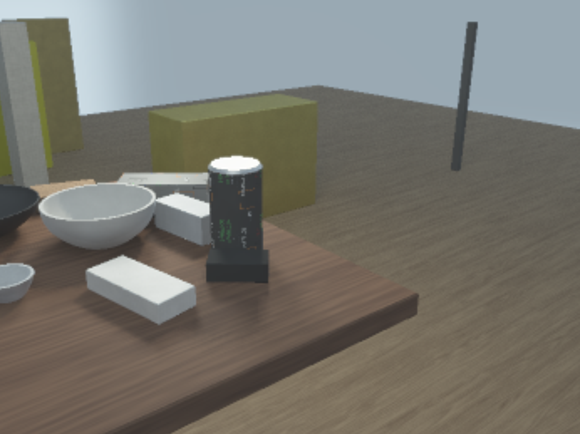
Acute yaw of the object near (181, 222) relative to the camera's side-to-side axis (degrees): 41°
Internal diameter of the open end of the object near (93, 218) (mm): 143 millimeters
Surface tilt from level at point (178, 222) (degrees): 90°
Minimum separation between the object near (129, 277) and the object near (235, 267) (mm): 45 millimeters
